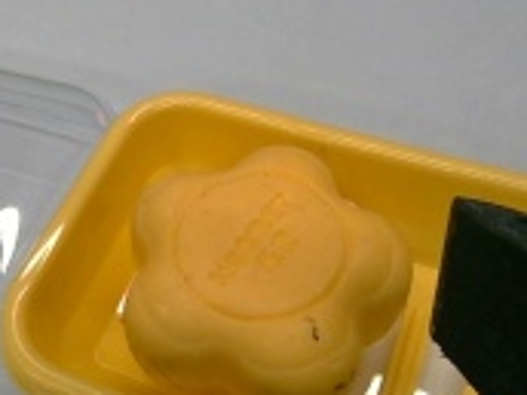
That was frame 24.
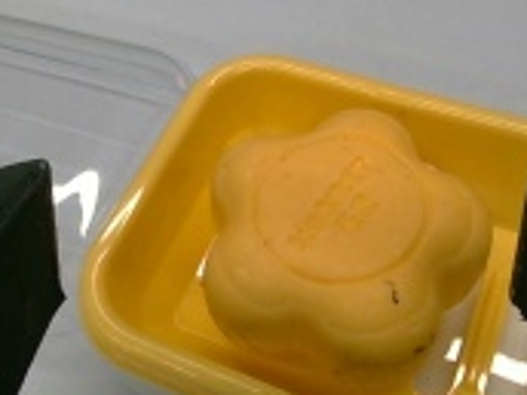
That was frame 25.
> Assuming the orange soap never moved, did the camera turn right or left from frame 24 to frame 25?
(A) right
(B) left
B
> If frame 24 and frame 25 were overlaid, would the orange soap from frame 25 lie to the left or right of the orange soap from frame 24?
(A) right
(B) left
A
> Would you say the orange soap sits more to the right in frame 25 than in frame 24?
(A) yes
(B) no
A
